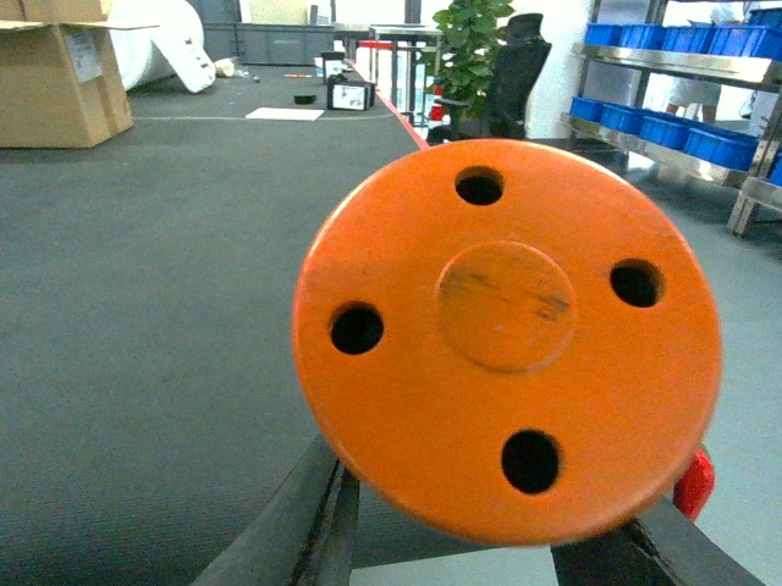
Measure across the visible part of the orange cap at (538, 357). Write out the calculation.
Real size ~ 6.2 cm
Opposite edges: (312, 244), (699, 438)
Size in the image = sqrt((699 - 312)**2 + (438 - 244)**2) = 433 px
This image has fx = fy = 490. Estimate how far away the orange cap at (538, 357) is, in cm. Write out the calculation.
Distance from the camera = focal length * real size / size in the image = 490 * 6.2 / 433 = 7.0 cm
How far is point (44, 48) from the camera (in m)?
0.989
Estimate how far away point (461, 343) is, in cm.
7.4
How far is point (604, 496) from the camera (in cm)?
6.6
